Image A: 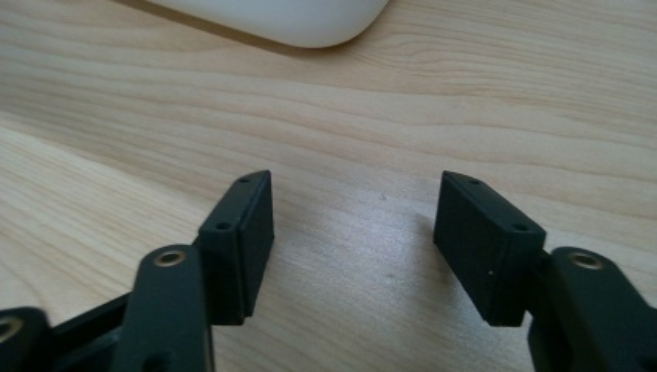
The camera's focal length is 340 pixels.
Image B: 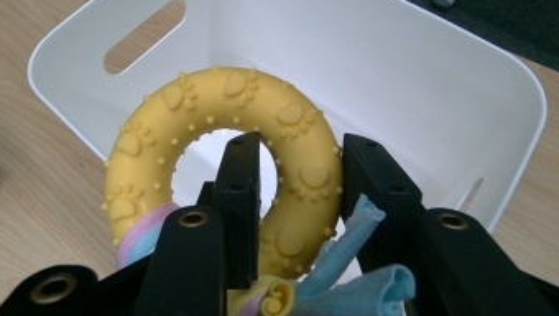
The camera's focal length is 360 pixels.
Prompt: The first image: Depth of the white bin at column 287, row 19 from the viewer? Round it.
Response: 13 cm

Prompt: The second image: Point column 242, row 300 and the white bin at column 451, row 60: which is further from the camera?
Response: the white bin at column 451, row 60

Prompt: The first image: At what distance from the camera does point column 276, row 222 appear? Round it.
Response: 11 cm

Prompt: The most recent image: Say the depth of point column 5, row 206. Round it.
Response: 32 cm

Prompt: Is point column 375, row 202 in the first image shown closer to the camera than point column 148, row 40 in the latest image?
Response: yes

